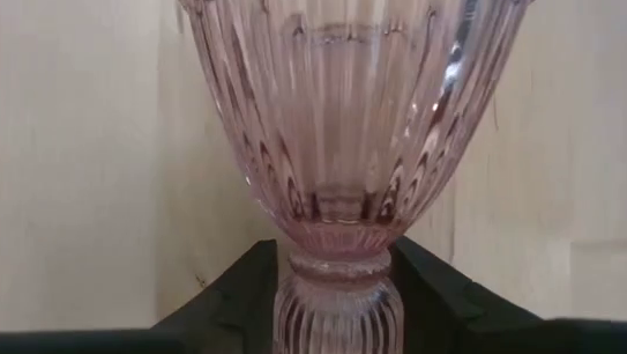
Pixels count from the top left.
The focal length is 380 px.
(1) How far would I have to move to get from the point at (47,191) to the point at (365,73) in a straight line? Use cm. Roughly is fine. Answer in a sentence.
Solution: The direct distance between the point at (47,191) and the point at (365,73) works out to 9 centimetres.
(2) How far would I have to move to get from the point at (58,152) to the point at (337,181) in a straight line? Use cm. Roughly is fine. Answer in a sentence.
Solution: The direct distance between the point at (58,152) and the point at (337,181) works out to 8 centimetres.
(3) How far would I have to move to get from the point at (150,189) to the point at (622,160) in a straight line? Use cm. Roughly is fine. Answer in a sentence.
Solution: The direct distance between the point at (150,189) and the point at (622,160) works out to 16 centimetres.
